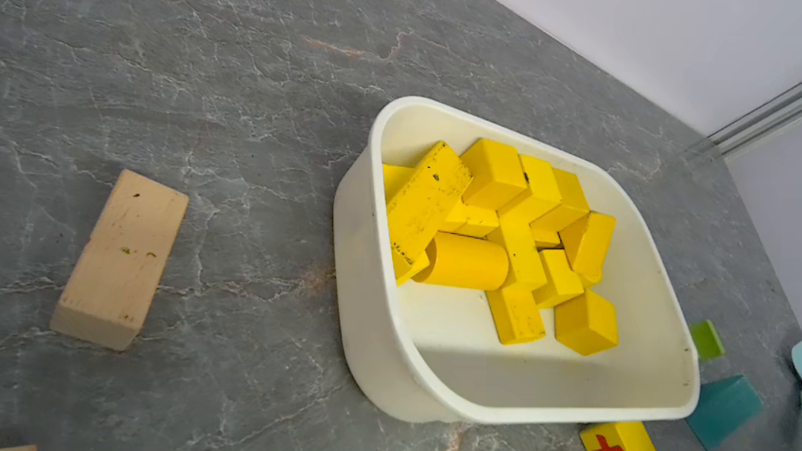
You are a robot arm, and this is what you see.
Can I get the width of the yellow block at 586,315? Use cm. It's about 4.2 cm across.
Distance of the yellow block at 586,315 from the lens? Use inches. It's about 13.8 in away.
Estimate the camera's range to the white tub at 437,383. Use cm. It's 21.0 cm away.
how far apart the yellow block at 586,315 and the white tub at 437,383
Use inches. That's roughly 7.2 in.
